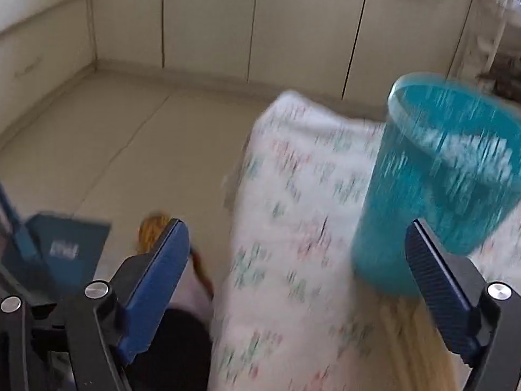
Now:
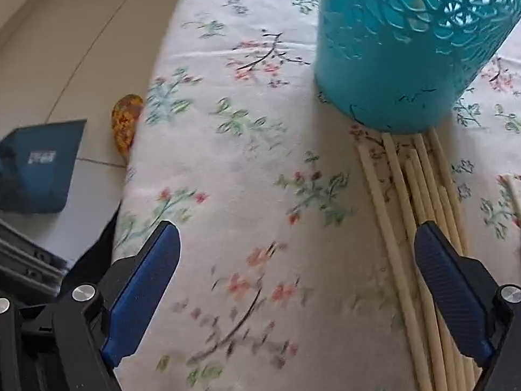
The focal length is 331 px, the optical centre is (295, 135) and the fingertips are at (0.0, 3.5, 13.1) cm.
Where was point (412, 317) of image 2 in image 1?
out of view
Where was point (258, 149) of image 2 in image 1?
[316, 310]
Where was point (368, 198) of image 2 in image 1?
[386, 339]
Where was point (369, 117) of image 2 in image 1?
[389, 289]
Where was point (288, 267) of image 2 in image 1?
[337, 382]
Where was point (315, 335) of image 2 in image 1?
out of view
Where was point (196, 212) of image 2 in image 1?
[277, 349]
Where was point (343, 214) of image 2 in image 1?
[370, 349]
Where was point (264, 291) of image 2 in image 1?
out of view
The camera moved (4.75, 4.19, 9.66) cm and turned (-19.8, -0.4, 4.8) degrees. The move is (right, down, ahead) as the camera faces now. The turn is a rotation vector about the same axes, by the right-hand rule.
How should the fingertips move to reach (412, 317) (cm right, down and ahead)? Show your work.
Match in image 1: out of view, so can't triangulate
Estimated depth ≈ 13.2 cm
Right of the camera ≈ 5.5 cm
Down from the camera ≈ 8.6 cm
From the fingertips = (right, down, depth) - fingertips = (5.5, 8.6, 13.2) - (0.0, 3.5, 13.1) = (5.5, 5.1, 0.1) cm
Would closing now pinch that exact spot? no
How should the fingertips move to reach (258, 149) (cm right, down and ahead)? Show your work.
Match in image 1: (316, 310)
Lens distortion: too large to triangulate
Estimated depth ≈ 18.0 cm
Right of the camera = (x - centre x) * depth / focal length = (258 - 295) * 18.0 / 331 = -2.0 cm
Down from the camera = (y - centre y) * depth / focal length = (149 - 135) * 18.0 / 331 = 0.8 cm
From the fingertips = (right, down, depth) - fingertips = (-2.0, 0.8, 18.0) - (0.0, 3.5, 13.1) = (-2.0, -2.7, 4.9) cm
Would closing now pinch that exact spot? no
